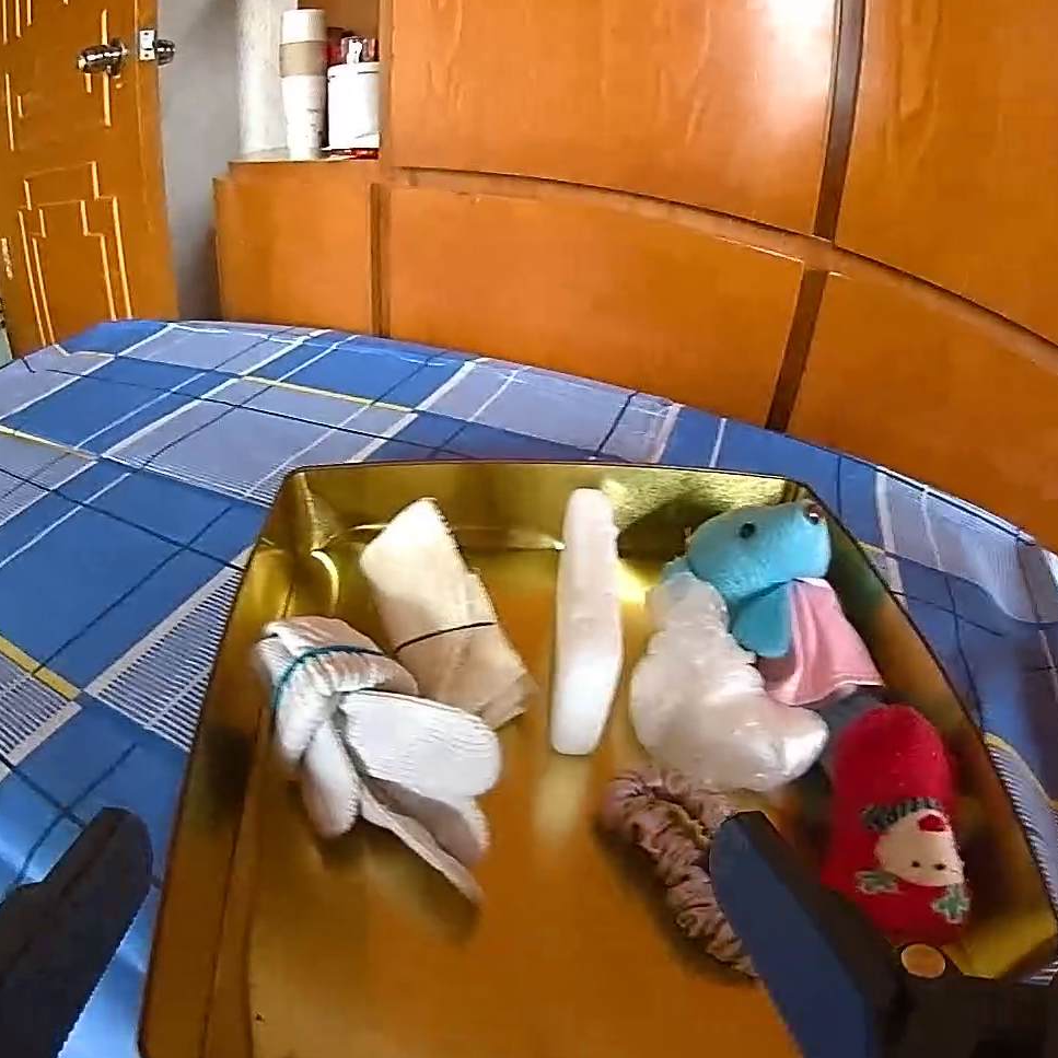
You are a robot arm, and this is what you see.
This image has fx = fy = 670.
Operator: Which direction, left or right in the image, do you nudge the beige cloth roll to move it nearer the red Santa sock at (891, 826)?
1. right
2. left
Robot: 1. right
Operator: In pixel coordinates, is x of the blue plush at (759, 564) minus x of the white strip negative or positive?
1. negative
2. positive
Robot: 2. positive
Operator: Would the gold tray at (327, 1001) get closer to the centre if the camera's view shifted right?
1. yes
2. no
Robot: 2. no
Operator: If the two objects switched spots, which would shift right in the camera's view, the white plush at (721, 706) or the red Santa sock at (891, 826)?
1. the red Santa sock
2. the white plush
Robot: 2. the white plush
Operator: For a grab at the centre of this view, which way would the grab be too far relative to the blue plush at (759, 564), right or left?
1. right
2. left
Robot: 2. left
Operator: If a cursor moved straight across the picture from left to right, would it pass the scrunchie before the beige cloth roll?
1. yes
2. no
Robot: 2. no
